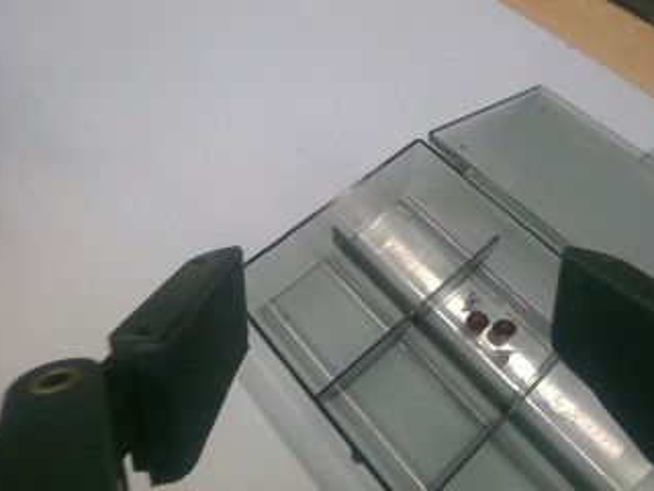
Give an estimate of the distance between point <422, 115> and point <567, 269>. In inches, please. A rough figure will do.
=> Looks like 9in.
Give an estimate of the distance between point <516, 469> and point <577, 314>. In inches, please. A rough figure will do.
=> Looks like 5in.
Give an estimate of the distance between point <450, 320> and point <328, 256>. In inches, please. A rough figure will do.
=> Looks like 3in.
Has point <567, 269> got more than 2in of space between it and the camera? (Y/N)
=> Y
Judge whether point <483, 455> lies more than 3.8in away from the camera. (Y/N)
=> Y
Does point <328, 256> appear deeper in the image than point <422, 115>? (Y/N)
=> N
